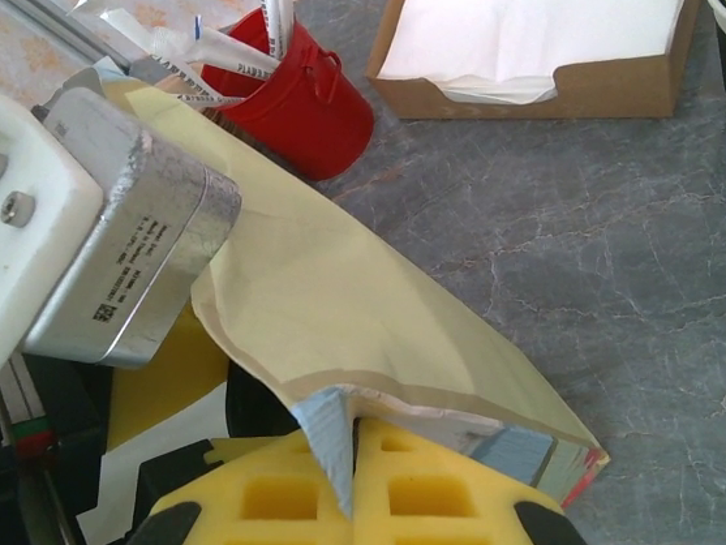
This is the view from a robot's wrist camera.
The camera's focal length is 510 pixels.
- what is distance of point <288, 161> to the camera
Use centimetres.
- 43.6 cm
- Please tell me the depth of point <207, 97> as seen from the camera. Use centimetres.
- 35.8 cm
- How much is the distance from point <163, 86> to point <31, 252>? Use centimetres.
- 46.3 cm
- Say the depth of point <163, 86>. Use centimetres.
- 47.9 cm
- Quick check: how far is point <207, 97> from point <288, 161>? Use centimetres.
- 9.5 cm
